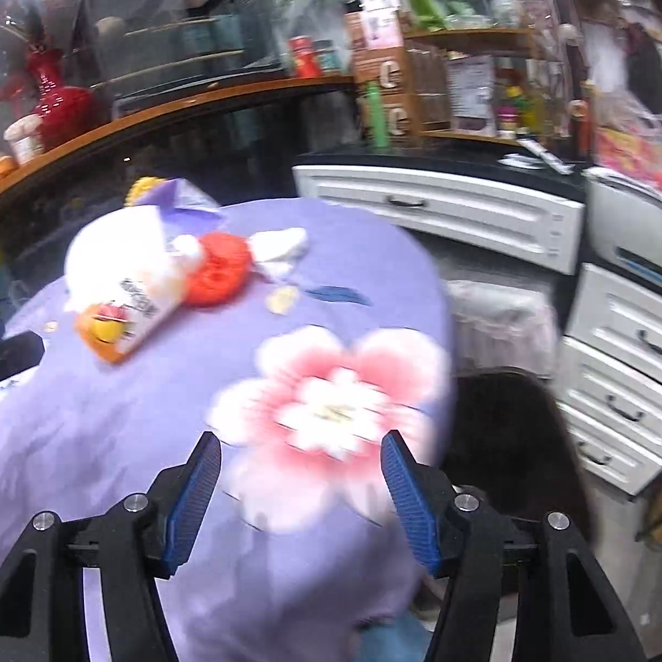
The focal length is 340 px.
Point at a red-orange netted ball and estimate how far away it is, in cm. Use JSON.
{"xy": [218, 270], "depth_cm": 31.5}
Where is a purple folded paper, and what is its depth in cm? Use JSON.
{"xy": [186, 205], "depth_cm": 36.9}
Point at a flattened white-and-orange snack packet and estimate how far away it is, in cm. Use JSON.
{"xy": [126, 322], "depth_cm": 26.7}
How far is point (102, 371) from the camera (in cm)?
28.5
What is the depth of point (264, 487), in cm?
17.0
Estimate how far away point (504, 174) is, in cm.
49.6
